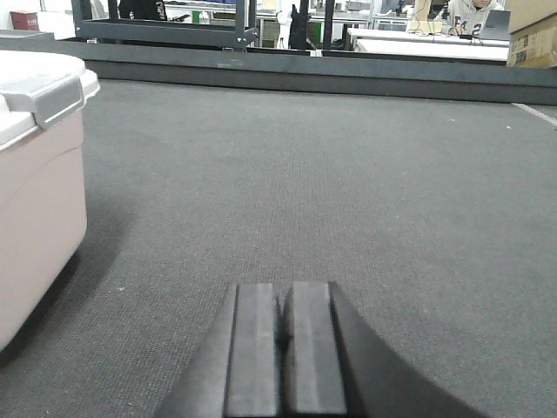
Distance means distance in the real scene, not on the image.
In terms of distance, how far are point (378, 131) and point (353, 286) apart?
434mm

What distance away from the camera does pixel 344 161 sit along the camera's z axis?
59.2 cm

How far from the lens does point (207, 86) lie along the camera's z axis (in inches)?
39.45

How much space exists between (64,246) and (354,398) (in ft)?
0.96

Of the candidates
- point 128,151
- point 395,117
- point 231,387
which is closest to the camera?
point 231,387

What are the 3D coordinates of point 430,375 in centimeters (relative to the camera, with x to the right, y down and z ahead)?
(9.9, 11.8, 28.5)

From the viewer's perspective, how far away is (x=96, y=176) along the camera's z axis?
1.700 ft

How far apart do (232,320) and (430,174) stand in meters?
0.51

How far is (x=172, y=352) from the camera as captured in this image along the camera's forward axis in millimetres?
274

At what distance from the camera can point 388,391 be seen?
7.0 cm

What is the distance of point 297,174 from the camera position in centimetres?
54.8

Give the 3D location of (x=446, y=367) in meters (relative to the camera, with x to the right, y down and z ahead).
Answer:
(0.105, 0.108, 0.273)

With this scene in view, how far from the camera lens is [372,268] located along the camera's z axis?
368 millimetres

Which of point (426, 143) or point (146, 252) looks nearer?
point (146, 252)

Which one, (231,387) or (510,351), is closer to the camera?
(231,387)

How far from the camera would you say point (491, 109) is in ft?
2.91

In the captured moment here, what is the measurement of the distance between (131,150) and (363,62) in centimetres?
57.0

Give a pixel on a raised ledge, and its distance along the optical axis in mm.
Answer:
(313, 74), 971 mm
